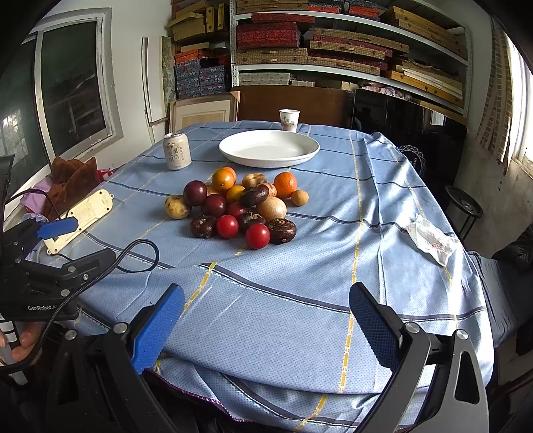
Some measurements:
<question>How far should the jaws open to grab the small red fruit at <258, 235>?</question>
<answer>It's about 3.2cm across.</answer>
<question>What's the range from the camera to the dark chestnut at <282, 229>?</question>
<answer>It's about 27.2cm away.</answer>
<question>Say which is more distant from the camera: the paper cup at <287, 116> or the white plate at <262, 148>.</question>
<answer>Farther: the paper cup</answer>
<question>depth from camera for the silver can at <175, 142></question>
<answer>41.9cm.</answer>
